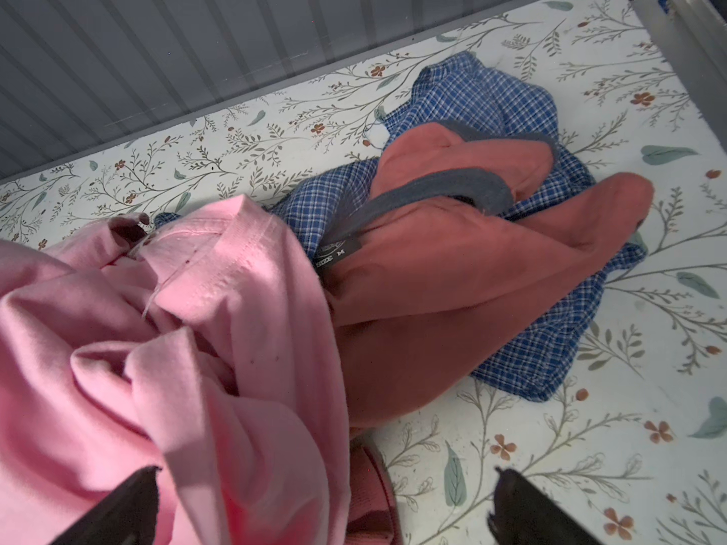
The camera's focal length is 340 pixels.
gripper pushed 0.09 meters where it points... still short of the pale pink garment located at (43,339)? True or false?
false
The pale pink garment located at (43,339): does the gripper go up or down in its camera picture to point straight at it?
up
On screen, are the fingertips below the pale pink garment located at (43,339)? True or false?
true
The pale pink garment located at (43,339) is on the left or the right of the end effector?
left
